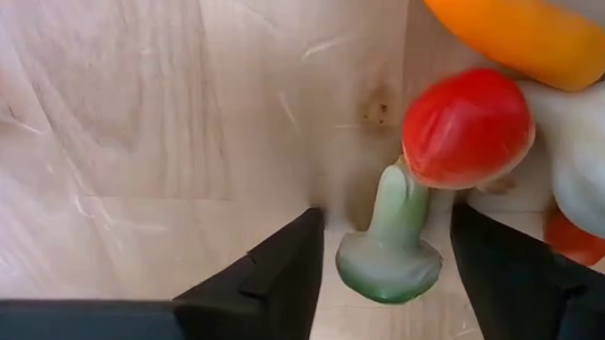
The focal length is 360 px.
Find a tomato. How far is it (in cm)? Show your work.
Pixel: (467, 126)
Opposite edges: (405, 155), (526, 105)
Span in pixels = √((526 - 405)² + (155 - 105)²) = 131 px
Physical span ≈ 2.5 cm
Distance = focal length × physical span / span in pixels = 360 × 2.5 / 131 = 6.9 cm
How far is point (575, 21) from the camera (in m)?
0.067
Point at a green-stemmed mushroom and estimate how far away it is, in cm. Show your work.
Pixel: (388, 263)
Opposite edges: (367, 297), (428, 195)
Span in pixels = √((428 - 367)² + (297 - 195)²) = 119 px
Physical span ≈ 3.0 cm
Distance = focal length × physical span / span in pixels = 360 × 3.0 / 119 = 9.1 cm
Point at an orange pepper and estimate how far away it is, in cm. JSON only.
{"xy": [529, 35], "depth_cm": 6.8}
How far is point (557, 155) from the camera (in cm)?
7.0
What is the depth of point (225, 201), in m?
0.105
